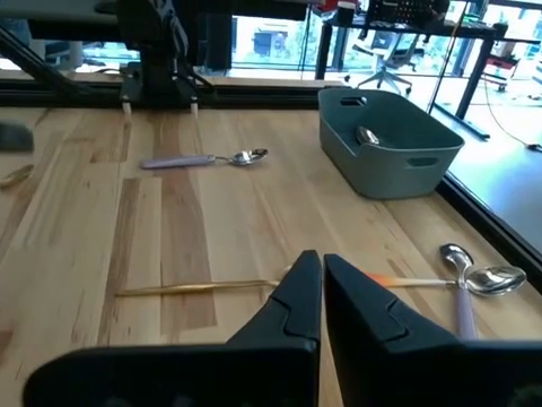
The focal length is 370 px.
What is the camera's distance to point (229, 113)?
2.137ft

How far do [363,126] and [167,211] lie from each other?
14.13 inches

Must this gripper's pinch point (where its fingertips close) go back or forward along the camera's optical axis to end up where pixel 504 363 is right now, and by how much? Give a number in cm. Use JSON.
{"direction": "back", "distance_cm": 7.5}

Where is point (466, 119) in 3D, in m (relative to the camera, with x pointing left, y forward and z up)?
(-1.831, 3.288, 0.786)

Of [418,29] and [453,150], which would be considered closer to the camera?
[453,150]

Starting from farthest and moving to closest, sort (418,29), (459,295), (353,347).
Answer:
1. (418,29)
2. (459,295)
3. (353,347)

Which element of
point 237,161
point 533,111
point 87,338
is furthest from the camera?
point 533,111

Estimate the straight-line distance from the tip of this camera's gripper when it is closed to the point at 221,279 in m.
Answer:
0.24

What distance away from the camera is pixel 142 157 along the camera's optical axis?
0.50m

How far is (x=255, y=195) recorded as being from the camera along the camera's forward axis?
1.487ft

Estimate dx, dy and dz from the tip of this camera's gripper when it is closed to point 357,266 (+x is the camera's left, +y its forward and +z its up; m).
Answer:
(-0.070, 0.256, -0.045)

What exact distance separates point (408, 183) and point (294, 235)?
16.9 centimetres

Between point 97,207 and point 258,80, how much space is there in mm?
491

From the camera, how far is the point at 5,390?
24.5 cm

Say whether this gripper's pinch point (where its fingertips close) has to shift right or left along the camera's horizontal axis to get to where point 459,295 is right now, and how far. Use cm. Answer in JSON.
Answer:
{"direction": "right", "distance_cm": 16.3}

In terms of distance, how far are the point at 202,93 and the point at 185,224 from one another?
14.02 inches

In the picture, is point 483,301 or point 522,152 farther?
point 522,152

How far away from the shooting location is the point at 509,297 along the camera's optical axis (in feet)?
1.13

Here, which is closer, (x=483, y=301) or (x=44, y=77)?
(x=483, y=301)

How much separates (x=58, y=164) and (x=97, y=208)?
0.11 m

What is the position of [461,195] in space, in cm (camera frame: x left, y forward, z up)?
(-24.8, 46.0, 1.1)

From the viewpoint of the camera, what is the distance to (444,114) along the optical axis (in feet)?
10.93

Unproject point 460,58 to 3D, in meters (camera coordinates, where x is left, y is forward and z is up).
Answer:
(-1.853, 3.446, 1.422)

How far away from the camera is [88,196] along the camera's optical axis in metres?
0.42

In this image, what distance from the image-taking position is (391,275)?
0.36m

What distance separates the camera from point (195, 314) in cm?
30.3

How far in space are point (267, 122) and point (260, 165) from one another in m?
0.15
